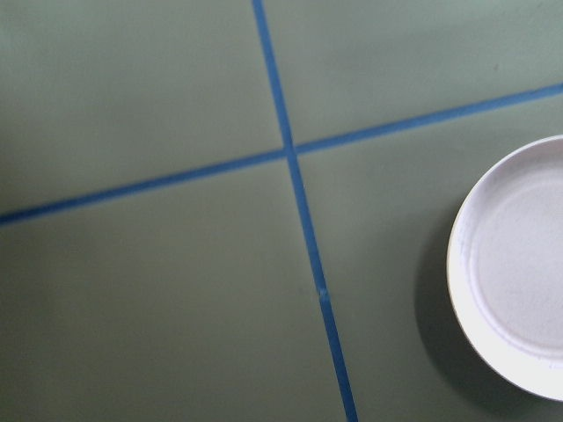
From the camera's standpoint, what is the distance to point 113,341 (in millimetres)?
374

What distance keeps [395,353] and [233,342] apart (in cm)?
14.7

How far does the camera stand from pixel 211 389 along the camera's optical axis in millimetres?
370

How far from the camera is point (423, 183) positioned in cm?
37.7

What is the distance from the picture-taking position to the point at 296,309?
0.37 meters

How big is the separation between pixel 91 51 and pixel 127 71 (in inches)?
1.61

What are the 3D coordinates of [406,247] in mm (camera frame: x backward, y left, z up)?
(-375, -114, -31)

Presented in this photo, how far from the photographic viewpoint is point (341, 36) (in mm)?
384

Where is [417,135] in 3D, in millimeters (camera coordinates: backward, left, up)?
(-379, -126, 72)

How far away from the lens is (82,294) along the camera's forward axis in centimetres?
37.6

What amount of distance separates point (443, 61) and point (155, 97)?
0.27m

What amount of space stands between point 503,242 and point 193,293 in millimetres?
285

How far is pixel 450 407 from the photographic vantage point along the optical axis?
36.7 cm

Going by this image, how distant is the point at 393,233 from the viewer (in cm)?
37.6

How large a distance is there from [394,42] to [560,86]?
0.527 ft

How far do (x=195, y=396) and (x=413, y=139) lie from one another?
30.9cm

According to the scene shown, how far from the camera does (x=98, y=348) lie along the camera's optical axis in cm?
37.3

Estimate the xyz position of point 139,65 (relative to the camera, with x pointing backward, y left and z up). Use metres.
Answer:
(-0.386, 0.134, 0.140)
